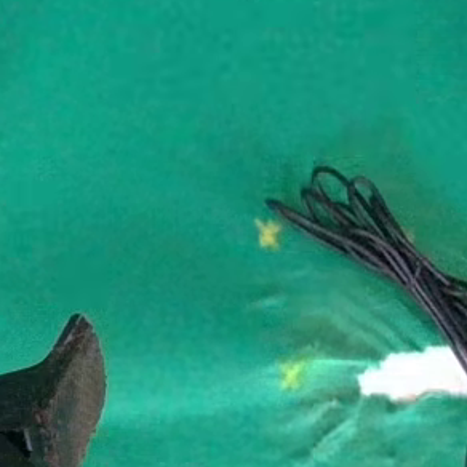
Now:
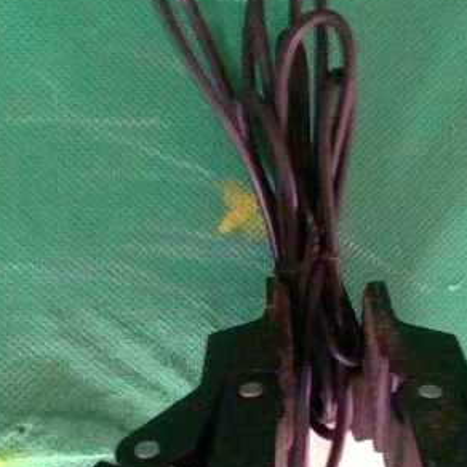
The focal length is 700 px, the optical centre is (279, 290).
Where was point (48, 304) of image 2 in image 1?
[320, 288]
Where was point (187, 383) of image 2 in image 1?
[388, 327]
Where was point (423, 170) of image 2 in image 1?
out of view
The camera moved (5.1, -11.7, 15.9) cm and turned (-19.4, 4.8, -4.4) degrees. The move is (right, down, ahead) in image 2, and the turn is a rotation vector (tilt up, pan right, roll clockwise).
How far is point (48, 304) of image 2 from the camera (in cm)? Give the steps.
Same point in image 1: (320, 288)
Lens distortion: small
With the camera's turn undone = (320, 288) rotated by (19.4, -4.8, 4.4) degrees = (271, 43)
Shift in y = 43 − 304 = -261 px
Pixels from centre = 43 − 290 = -247 px
Depth = (focal length × move down − pixels from centre × move ahead) ÷ shift = (700 × (-11.7) − (-247) × 15.9) ÷ (-261) = (-8190 − (-3927.3)) ÷ (-261) = -4262.7 ÷ (-261) = 16.3 cm
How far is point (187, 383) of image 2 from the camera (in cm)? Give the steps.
Same point in image 1: (388, 327)
Lens distortion: small
With the camera's turn undone = (388, 327) rotated by (19.4, -4.8, 4.4) degrees = (337, 92)
Shift in y = 92 − 383 = -291 px
Pixels from centre = 92 − 290 = -198 px
Depth = (focal length × move down − pixels from centre × move ahead) ÷ shift = (700 × (-11.7) − (-198) × 15.9) ÷ (-291) = (-8190 − (-3148.2)) ÷ (-291) = -5041.8 ÷ (-291) = 17.3 cm
